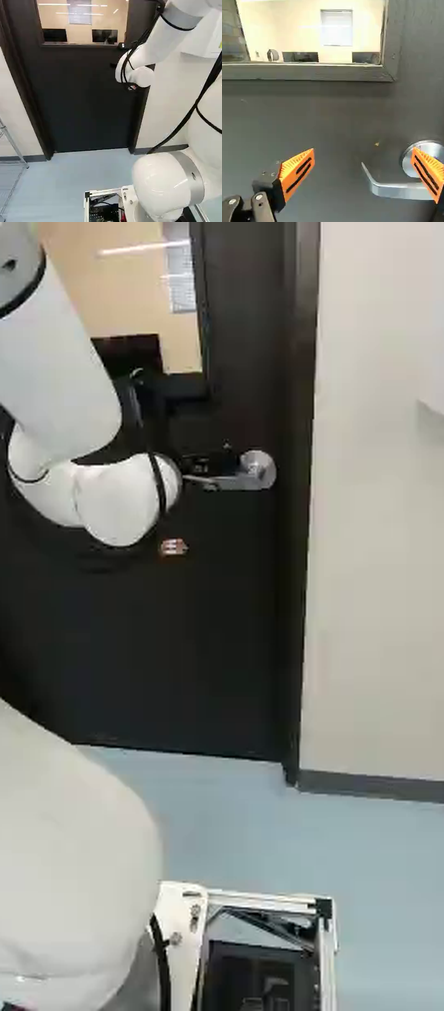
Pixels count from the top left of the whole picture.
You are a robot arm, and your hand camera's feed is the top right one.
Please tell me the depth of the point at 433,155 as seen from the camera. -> 195 mm
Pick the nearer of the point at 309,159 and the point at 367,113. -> the point at 309,159
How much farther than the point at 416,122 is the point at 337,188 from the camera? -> 91 mm
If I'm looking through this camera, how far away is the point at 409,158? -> 214 mm
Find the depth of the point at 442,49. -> 166 mm
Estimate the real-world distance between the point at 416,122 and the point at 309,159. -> 181 mm
